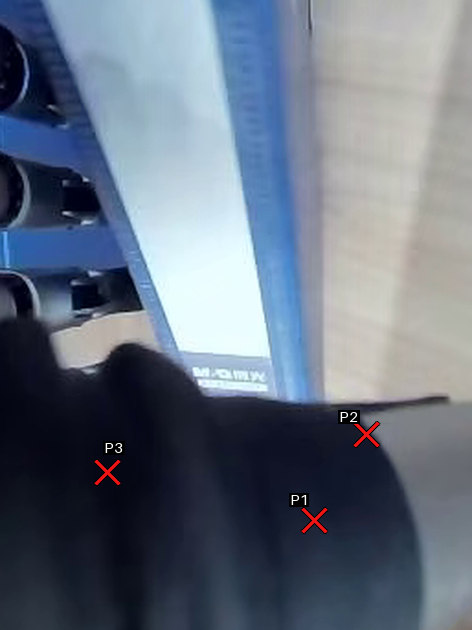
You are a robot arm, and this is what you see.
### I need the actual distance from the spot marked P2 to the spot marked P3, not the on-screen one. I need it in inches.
approx 1.1 inches

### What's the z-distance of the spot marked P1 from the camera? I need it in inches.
Around 2.3 inches.

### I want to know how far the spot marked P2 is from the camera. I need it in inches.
Around 2.5 inches.

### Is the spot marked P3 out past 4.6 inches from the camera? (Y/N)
N

